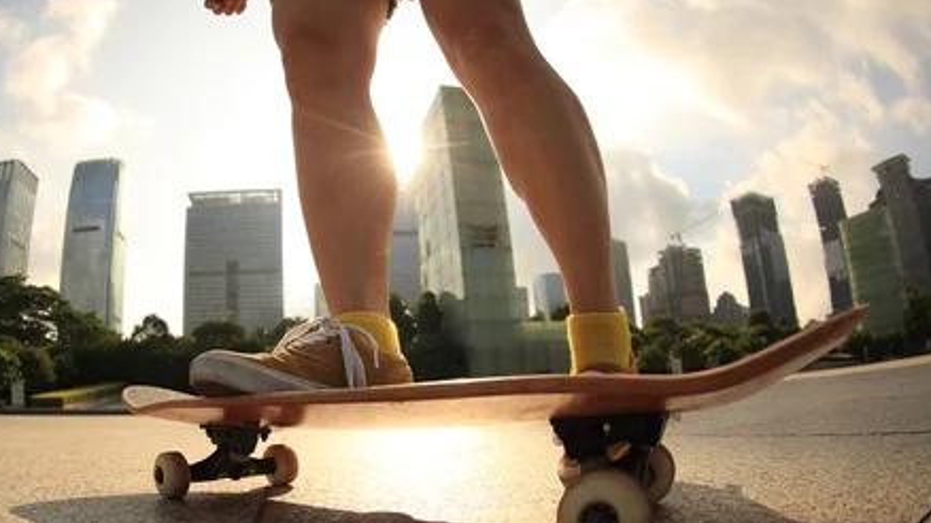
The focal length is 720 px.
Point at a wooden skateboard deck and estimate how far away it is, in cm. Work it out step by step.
Location: (506, 390)
Edges: (130, 409), (851, 332)
Apparent size = sqrt((851 - 130)^2 + (409 - 332)^2) = 725 px
Real size: about 58.5 cm
Distance from the camera = focal length * real size / apparent size = 720 * 58.5 / 725 = 58.1 cm
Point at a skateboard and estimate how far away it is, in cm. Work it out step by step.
Location: (570, 402)
Edges: (130, 409), (857, 326)
Apparent size = sqrt((857 - 130)^2 + (409 - 326)^2) = 732 px
Real size: about 59.4 cm
Distance from the camera = focal length * real size / apparent size = 720 * 59.4 / 732 = 58.4 cm
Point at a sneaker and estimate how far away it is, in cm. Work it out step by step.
Location: (302, 364)
Edges: (192, 373), (407, 360)
Apparent size = sqrt((407 - 192)^2 + (373 - 360)^2) = 215 px
Real size: about 23.6 cm
Distance from the camera = focal length * real size / apparent size = 720 * 23.6 / 215 = 79.0 cm
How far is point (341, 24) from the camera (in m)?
0.927
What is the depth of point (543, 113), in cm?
79.4
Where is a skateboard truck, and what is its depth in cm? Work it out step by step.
Location: (226, 460)
Edges: (156, 473), (292, 451)
Apparent size = sqrt((292 - 156)^2 + (473 - 451)^2) = 138 px
Real size: about 16.7 cm
Distance from the camera = focal length * real size / apparent size = 720 * 16.7 / 138 = 87.1 cm
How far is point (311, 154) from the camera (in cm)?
91.6
